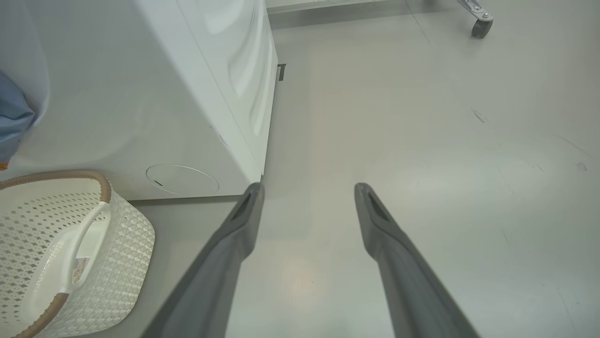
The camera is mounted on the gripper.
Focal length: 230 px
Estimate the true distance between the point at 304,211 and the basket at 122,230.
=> 289 mm
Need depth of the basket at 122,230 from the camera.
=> 340 mm
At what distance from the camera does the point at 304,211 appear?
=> 427 mm
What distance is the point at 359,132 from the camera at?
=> 513 mm
